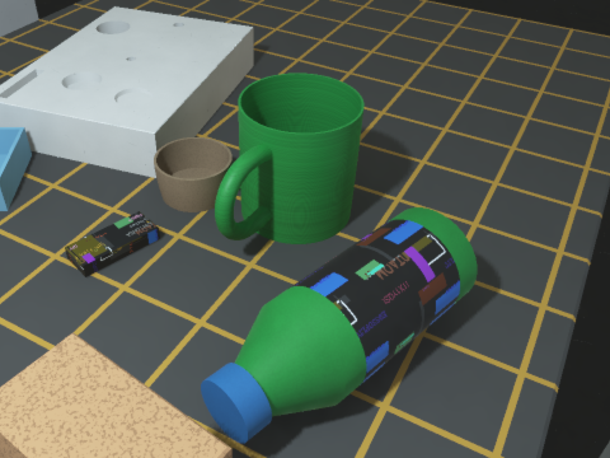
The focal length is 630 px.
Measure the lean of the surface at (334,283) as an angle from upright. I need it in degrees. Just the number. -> 83
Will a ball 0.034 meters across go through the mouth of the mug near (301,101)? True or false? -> True
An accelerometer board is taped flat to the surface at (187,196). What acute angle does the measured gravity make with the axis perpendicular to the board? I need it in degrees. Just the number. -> 84
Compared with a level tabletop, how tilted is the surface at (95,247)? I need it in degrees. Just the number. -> 0
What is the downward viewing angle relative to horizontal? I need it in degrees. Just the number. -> 40
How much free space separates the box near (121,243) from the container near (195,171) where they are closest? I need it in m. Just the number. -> 0.022
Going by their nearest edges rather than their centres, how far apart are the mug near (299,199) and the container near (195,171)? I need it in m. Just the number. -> 0.008
